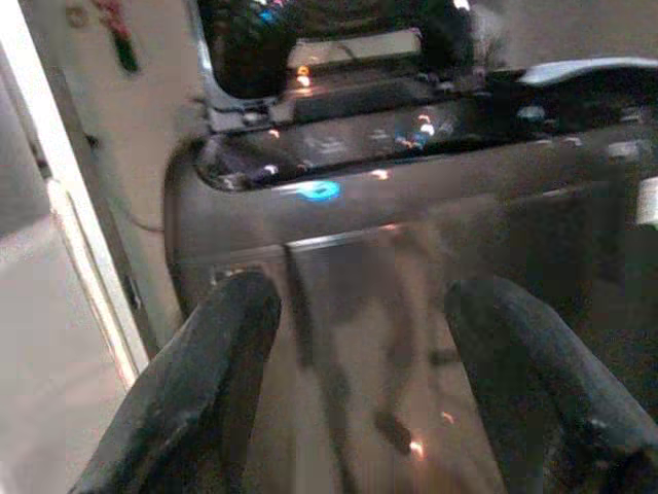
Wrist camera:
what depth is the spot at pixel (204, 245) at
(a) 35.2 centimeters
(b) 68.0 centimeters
a

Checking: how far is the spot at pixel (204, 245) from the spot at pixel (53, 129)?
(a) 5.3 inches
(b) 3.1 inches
a

